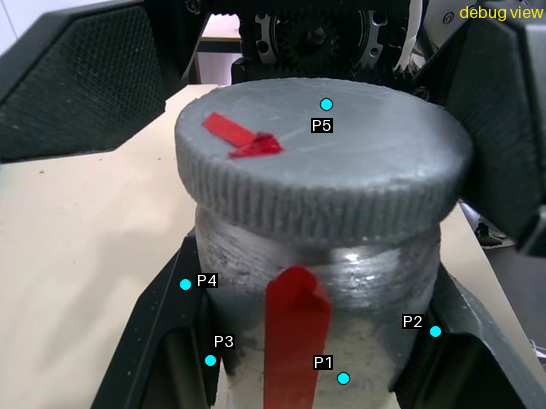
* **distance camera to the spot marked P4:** 6.5 cm
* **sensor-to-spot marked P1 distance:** 6.1 cm
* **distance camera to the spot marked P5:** 6.4 cm
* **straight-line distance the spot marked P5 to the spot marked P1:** 5.1 cm
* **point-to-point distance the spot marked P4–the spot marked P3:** 1.7 cm
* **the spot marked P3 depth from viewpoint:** 6.7 cm
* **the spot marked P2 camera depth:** 6.0 cm
